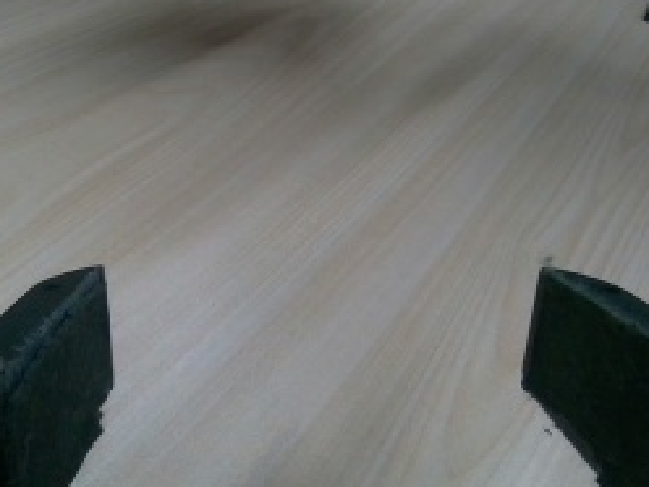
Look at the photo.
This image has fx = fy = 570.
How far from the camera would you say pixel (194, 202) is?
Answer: In this image, the depth of pixel (194, 202) is roughly 207 millimeters.
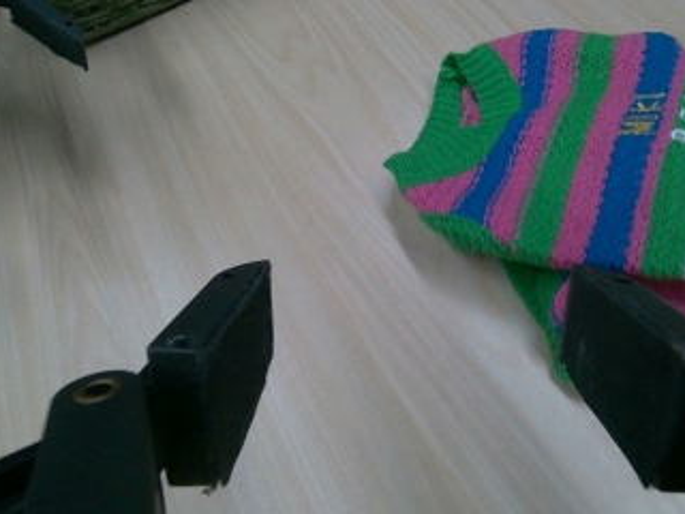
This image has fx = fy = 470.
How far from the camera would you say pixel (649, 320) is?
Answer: In this image, the depth of pixel (649, 320) is roughly 72 millimeters.
